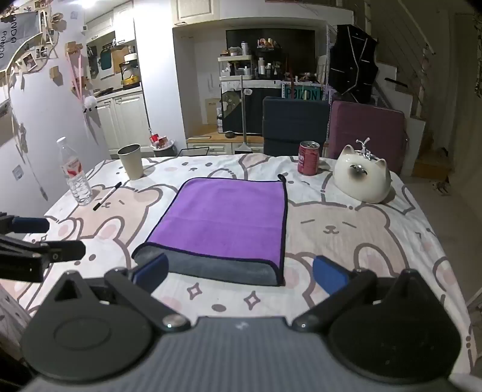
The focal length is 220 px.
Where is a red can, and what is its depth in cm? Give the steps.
Pixel: (308, 153)
Endpoints: (307, 175), (309, 140)
Size in the image = sqrt((309 - 307)**2 + (175 - 140)**2) = 35 px
True size ~ 10.5 cm
Distance = focal length * true size / size in the image = 220 * 10.5 / 35 = 66.0 cm
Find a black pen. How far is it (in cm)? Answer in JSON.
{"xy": [117, 184], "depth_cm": 66.2}
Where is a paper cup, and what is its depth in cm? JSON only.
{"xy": [129, 154], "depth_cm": 62.1}
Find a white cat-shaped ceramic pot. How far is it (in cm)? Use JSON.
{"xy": [360, 177], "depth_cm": 51.1}
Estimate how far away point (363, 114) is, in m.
1.582
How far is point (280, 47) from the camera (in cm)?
174.9
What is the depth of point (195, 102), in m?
2.417
